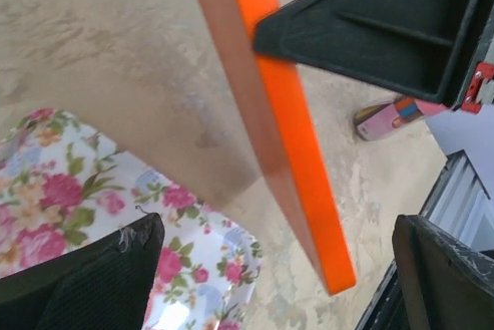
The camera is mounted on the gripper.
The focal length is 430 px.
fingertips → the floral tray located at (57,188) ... 22 centimetres
